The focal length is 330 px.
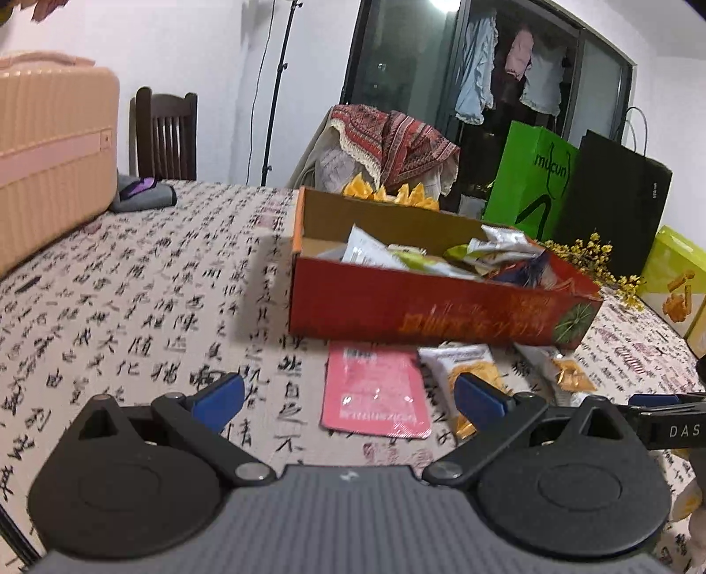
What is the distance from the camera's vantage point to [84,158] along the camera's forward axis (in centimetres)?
31.7

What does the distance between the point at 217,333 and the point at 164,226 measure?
0.265 meters

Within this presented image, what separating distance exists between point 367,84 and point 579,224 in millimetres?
1675

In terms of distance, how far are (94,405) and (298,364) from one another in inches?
6.65

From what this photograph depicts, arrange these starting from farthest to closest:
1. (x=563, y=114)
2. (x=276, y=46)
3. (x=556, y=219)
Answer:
(x=563, y=114), (x=276, y=46), (x=556, y=219)

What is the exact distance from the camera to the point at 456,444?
0.628 feet

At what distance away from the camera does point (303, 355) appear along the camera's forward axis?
0.801 feet

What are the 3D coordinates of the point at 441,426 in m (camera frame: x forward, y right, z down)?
(0.204, 0.061, 0.089)

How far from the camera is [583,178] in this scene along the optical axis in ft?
1.940

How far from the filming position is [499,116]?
2.550 metres

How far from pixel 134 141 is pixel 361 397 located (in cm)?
89.2

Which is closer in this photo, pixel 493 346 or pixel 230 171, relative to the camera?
pixel 493 346

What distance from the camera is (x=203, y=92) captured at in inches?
42.94

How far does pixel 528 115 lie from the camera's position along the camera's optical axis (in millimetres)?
2566

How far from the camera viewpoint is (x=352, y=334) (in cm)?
26.4

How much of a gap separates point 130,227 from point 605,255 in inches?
36.02

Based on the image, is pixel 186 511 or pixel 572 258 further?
pixel 572 258

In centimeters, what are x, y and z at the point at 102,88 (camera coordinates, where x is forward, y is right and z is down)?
(29.7, -35.1, -29.2)

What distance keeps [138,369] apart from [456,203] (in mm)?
3482

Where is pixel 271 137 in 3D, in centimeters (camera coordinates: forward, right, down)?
(160.3, -42.6, -84.1)

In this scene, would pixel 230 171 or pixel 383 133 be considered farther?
pixel 230 171

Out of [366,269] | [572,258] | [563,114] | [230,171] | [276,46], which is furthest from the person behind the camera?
[563,114]

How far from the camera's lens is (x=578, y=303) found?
0.278 m
